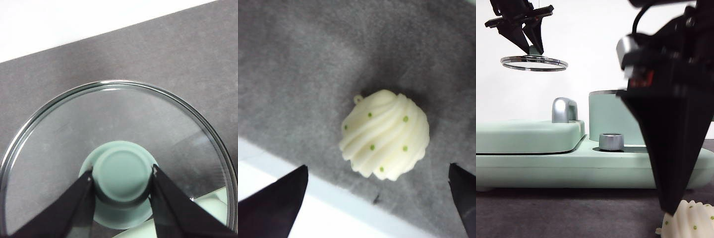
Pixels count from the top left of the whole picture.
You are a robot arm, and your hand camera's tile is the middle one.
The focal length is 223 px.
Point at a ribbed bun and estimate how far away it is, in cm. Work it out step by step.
Location: (385, 134)
Edges: (342, 124), (426, 147)
Size in pixels = sqrt((426 - 342)**2 + (147 - 124)**2) = 87 px
True size ~ 5.5 cm
Depth = focal length * true size / size in pixels = 223 * 5.5 / 87 = 14.1 cm
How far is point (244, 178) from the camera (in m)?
0.18
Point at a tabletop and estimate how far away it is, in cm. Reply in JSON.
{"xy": [290, 59], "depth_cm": 14.9}
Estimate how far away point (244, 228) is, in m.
0.07
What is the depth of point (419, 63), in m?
0.14
